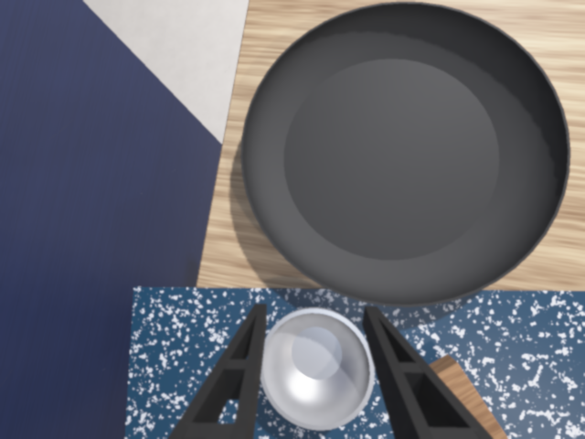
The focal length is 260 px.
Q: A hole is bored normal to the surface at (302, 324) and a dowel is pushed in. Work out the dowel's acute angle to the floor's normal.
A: 37 degrees
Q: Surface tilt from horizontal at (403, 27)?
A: 35 degrees
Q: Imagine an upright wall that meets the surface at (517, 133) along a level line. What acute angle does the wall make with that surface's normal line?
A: 26 degrees
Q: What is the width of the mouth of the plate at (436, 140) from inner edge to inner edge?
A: 26 centimetres
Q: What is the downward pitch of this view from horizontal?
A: 81 degrees
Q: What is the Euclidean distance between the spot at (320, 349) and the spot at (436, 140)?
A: 22 centimetres
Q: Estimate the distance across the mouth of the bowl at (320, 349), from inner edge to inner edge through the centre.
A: 8 centimetres
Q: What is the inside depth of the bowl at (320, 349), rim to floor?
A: 3 centimetres
